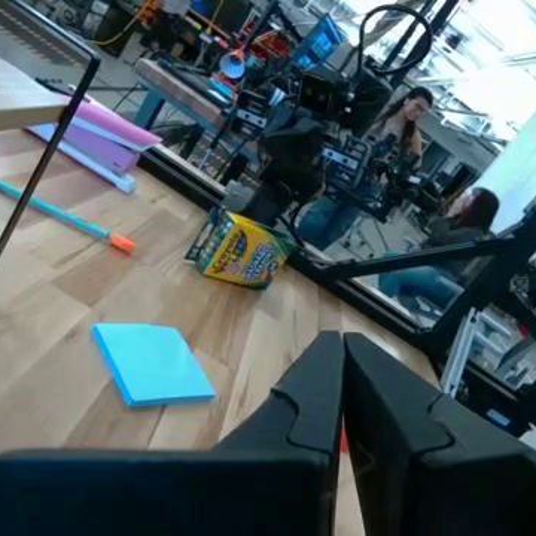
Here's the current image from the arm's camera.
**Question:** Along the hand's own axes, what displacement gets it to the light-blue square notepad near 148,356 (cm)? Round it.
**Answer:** Left 13 centimeters, down 13 centimeters, forward 23 centimeters.

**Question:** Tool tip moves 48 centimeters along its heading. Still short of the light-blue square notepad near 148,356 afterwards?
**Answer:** No.

